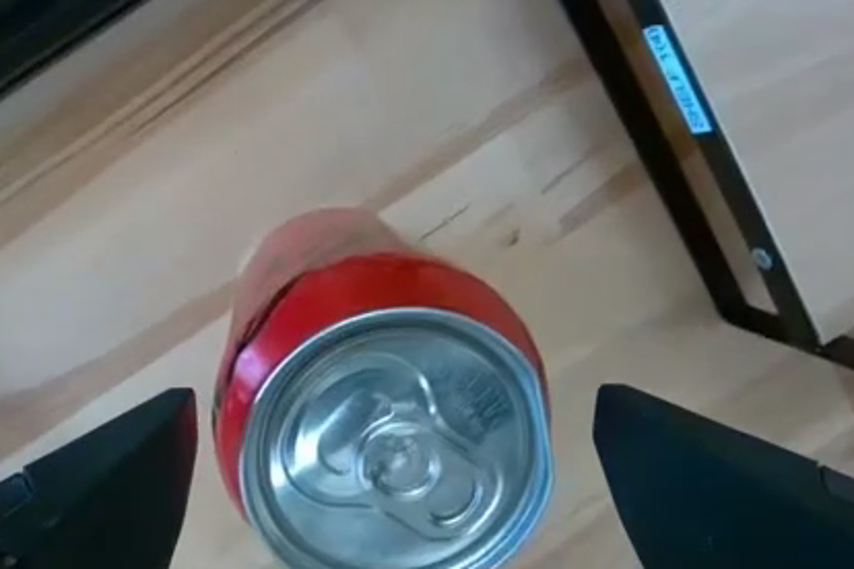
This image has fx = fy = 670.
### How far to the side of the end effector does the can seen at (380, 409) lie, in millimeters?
Approximately 4mm left.

